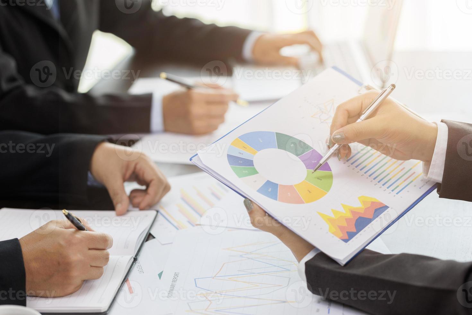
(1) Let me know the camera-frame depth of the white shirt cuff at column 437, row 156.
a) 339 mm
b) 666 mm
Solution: b
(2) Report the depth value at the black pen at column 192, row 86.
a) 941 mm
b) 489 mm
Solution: a
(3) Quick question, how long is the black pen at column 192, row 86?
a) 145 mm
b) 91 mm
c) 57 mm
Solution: a
